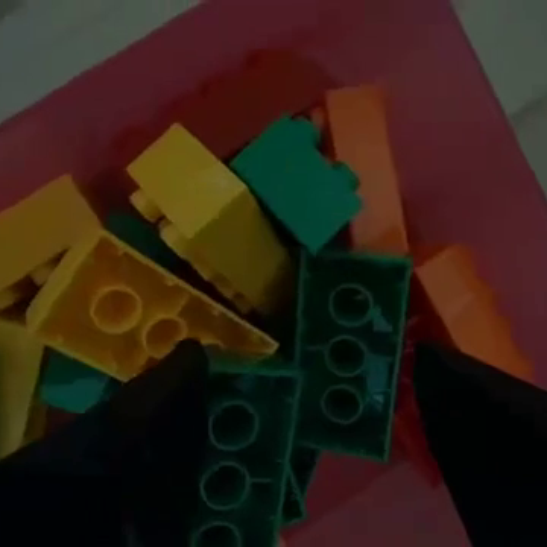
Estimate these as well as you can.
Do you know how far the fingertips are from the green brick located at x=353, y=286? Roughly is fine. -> 4 centimetres
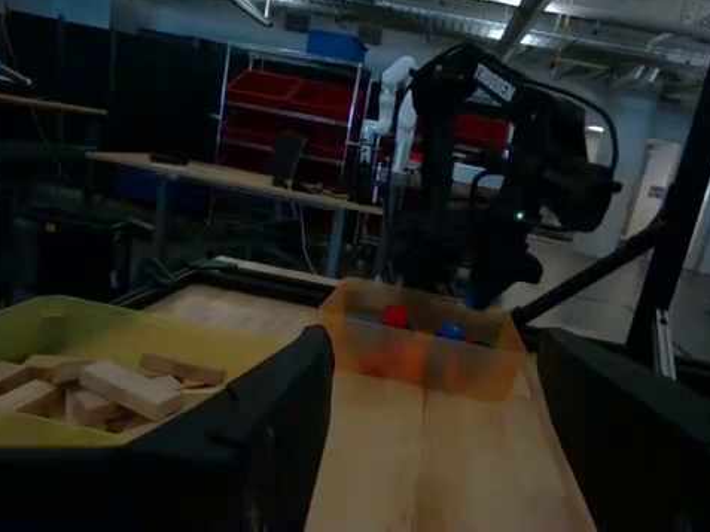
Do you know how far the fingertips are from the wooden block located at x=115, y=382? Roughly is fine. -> 35 centimetres
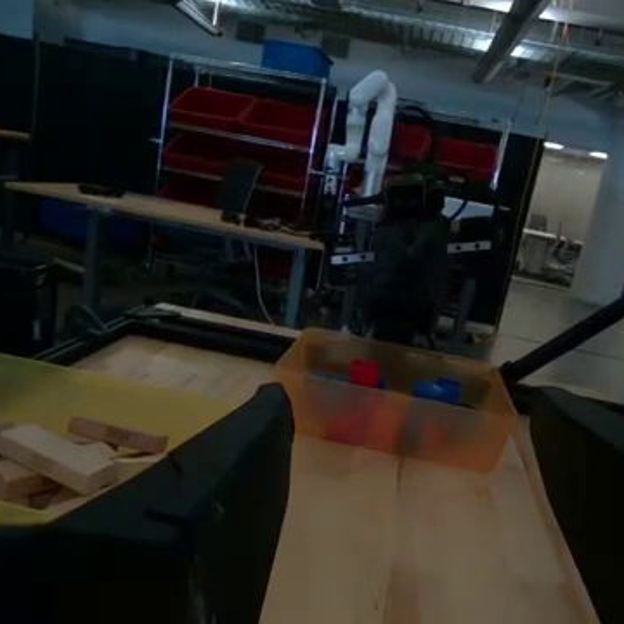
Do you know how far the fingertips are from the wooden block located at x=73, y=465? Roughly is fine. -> 33 centimetres
